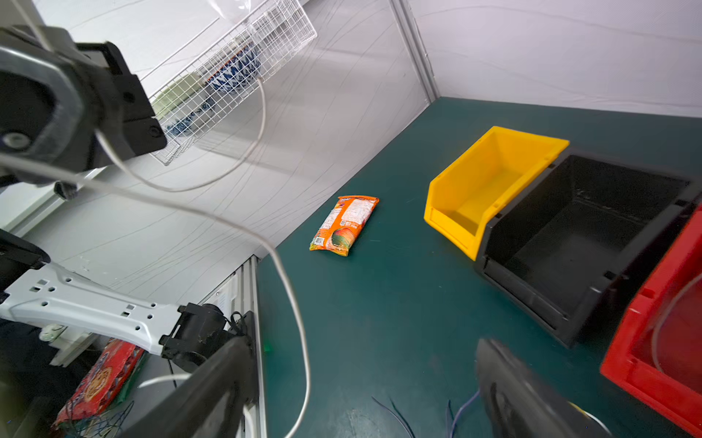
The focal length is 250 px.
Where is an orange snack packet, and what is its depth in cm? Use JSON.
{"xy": [335, 238], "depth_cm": 54.5}
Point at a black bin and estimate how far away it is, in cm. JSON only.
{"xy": [574, 245], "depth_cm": 31.5}
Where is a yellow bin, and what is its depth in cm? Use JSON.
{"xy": [471, 190], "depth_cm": 43.0}
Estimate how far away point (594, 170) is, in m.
0.30
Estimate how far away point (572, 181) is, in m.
0.33
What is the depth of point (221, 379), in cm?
7.7
